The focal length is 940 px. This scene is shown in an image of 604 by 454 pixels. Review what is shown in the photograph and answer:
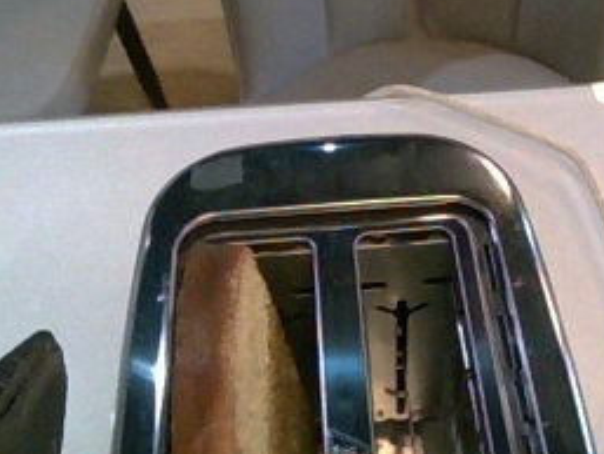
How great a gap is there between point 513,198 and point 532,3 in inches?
30.79

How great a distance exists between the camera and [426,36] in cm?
117.6

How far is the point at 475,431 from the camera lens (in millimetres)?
328

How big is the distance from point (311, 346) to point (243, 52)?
2.464ft

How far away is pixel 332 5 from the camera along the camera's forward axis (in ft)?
3.63

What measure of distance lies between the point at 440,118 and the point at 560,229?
124 millimetres

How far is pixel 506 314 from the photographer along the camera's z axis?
0.34 m

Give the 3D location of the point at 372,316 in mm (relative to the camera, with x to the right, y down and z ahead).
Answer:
(30, 37, 399)

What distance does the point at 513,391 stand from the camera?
0.32 meters

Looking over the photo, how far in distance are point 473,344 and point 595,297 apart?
260mm

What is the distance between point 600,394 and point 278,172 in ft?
0.84

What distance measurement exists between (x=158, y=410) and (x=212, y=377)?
48 mm

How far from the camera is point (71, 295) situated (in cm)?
59.1

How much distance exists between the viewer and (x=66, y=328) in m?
0.58

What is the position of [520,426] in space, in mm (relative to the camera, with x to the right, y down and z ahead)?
(72, 65, 306)

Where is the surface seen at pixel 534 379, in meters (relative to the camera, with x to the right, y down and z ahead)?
(0.079, 0.051, 0.314)

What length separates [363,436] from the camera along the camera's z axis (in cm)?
30.6

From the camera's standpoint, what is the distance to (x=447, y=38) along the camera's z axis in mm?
1169
